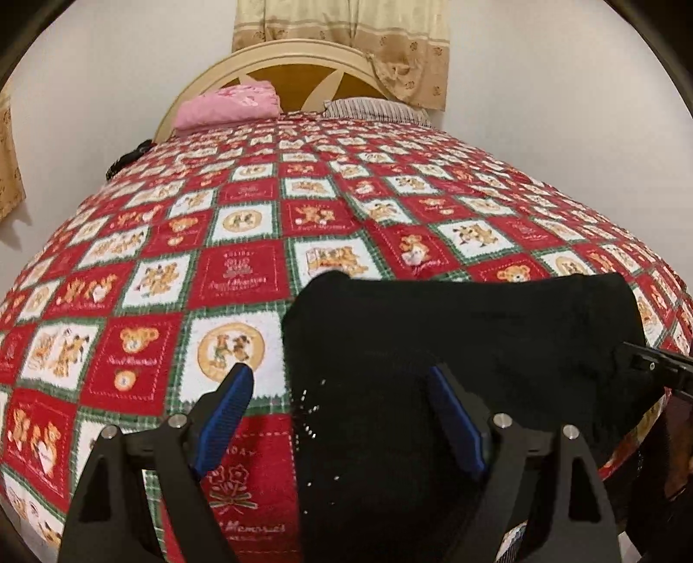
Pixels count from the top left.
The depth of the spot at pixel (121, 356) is 15.7 centimeters.
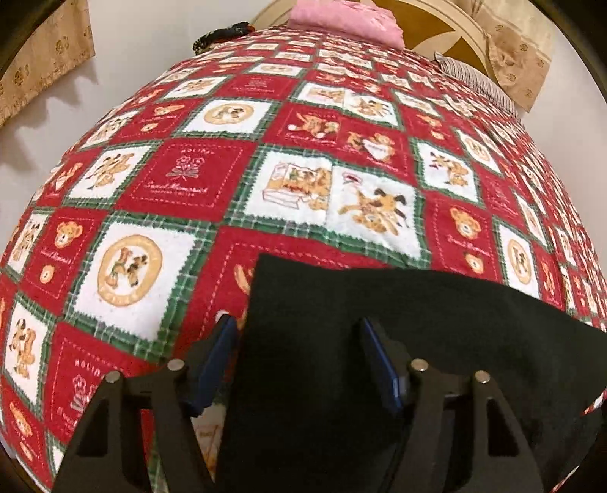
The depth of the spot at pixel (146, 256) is 11.6 centimeters.
